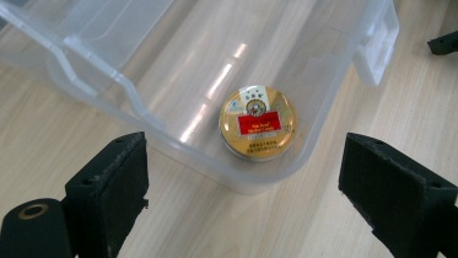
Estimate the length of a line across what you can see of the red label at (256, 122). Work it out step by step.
Actual size ~ 3.6 cm
Endpoints: (239, 125), (279, 120)
Size in pixels = sqrt((279 - 239)**2 + (125 - 120)**2) = 40 px
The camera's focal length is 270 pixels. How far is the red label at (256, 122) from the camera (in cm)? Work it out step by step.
Distance = focal length * actual size / size in pixels = 270 * 3.6 / 40 = 24.3 cm
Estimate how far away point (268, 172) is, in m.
0.249
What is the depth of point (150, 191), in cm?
24.9
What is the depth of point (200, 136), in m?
0.265
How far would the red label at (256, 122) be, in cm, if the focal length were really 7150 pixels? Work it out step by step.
Distance = focal length * actual size / size in pixels = 7150 * 3.6 / 40 = 643.5 cm
